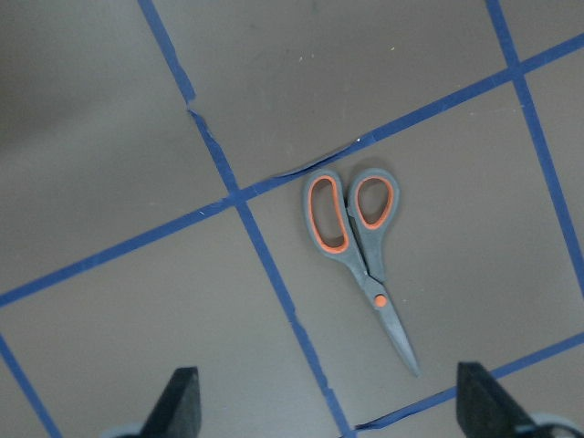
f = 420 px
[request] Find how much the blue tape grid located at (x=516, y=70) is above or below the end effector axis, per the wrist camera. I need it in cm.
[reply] up: 15.6 centimeters
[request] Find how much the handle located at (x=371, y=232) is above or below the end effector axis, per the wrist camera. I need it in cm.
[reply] up: 2.9 centimeters
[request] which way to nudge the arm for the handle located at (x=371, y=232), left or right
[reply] right
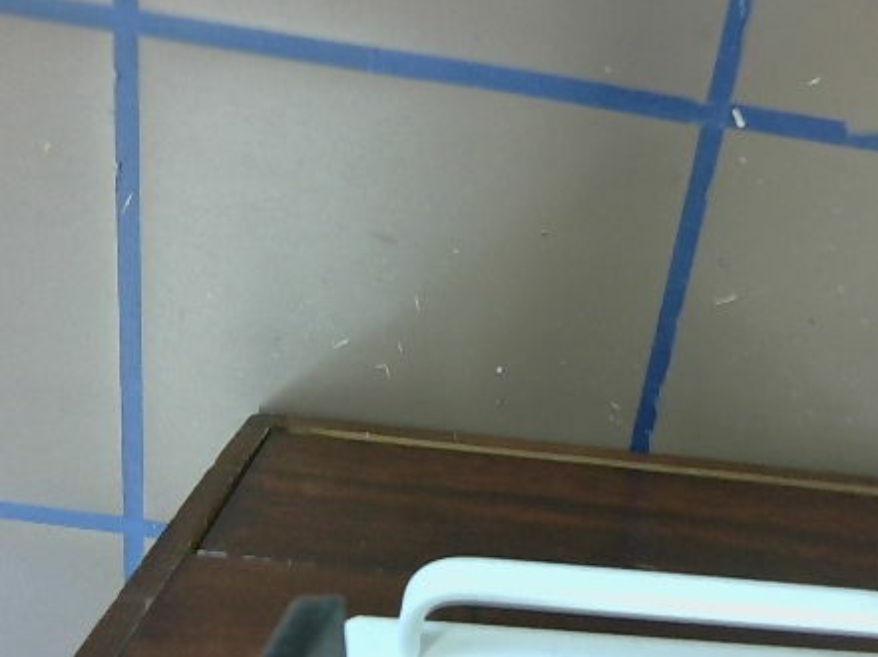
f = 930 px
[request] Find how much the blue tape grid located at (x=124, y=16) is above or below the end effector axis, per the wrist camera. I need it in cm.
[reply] up: 14.1 centimeters
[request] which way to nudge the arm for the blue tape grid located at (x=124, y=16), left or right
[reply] left
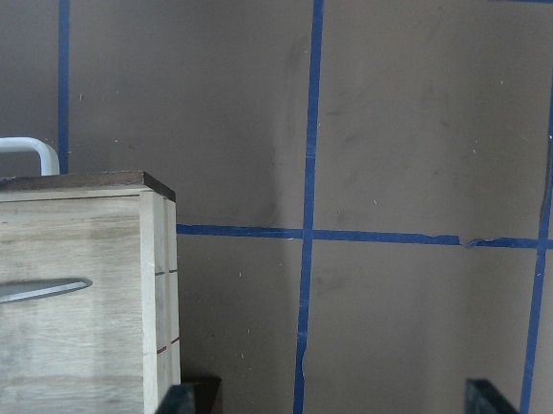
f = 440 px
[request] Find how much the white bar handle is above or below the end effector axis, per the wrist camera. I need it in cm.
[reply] up: 10.3 centimeters
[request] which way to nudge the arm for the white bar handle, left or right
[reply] left
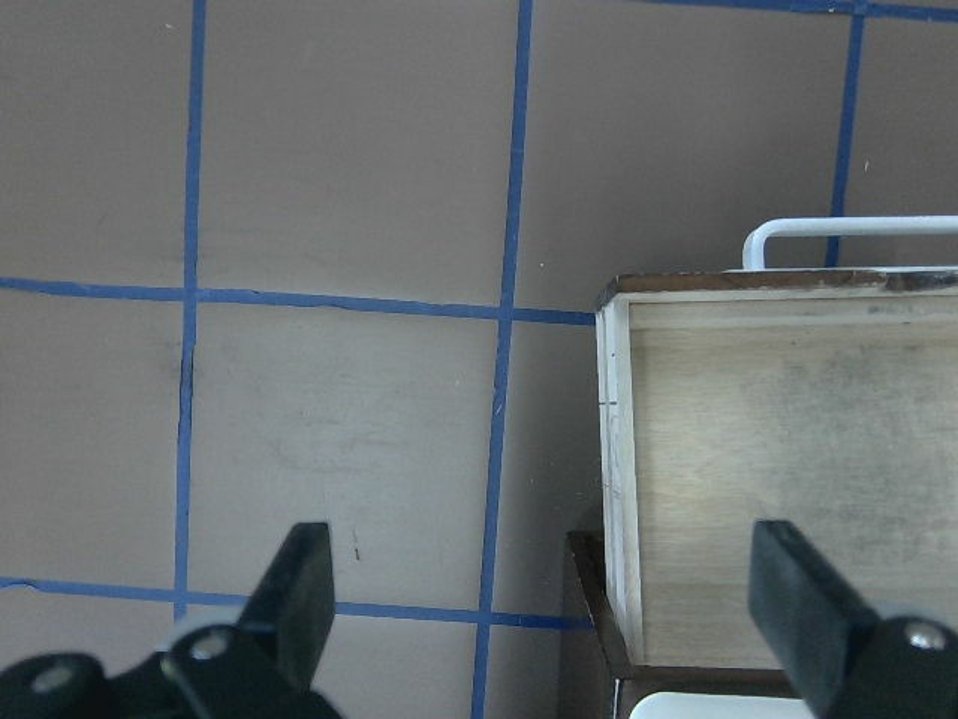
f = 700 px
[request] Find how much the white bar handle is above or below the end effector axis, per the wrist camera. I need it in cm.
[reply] up: 6.4 centimeters
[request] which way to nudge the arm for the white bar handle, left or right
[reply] right
